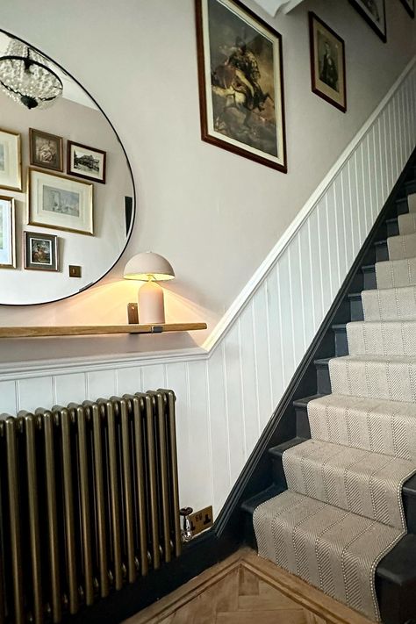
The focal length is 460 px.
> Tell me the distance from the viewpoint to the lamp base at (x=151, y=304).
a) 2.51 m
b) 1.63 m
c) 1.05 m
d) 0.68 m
b
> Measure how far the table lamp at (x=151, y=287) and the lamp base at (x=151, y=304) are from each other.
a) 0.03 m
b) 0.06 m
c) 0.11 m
b
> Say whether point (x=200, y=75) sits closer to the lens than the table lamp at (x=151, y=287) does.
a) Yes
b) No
b
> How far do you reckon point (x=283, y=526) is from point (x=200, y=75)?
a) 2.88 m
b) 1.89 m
b
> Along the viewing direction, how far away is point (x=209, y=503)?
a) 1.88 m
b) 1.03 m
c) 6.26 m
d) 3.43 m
a
